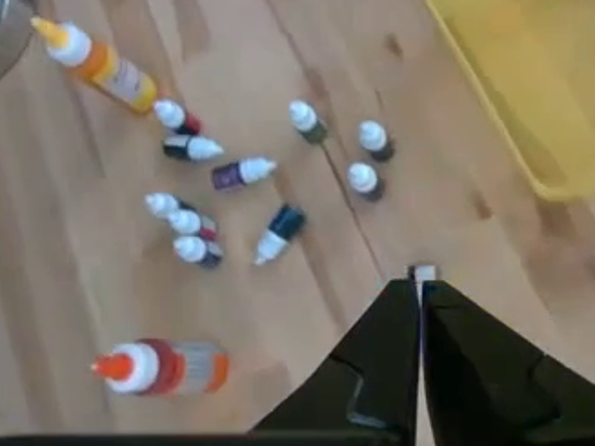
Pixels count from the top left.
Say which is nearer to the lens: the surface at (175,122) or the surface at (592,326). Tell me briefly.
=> The surface at (592,326).
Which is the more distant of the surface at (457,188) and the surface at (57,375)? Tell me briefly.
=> The surface at (57,375), by depth.
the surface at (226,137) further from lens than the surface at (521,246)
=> Yes
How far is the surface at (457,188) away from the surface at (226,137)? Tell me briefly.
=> Best guess: 18.9 centimetres.
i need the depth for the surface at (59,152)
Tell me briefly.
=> About 53.8 centimetres from the camera.
